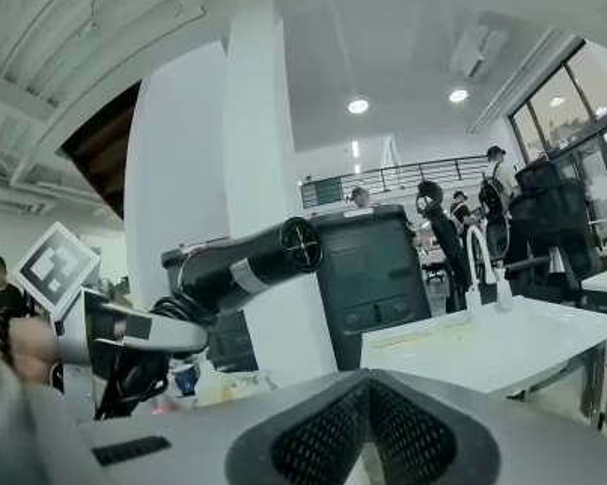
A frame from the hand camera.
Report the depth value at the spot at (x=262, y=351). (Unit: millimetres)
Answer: Roughly 728 millimetres.
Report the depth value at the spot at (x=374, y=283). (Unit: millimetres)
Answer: Roughly 978 millimetres.
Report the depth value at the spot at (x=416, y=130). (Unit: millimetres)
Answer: Roughly 6102 millimetres.
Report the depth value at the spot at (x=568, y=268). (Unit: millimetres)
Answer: Roughly 718 millimetres.
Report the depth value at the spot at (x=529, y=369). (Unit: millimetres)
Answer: Roughly 291 millimetres.
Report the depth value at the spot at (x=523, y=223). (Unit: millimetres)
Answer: Roughly 1016 millimetres.
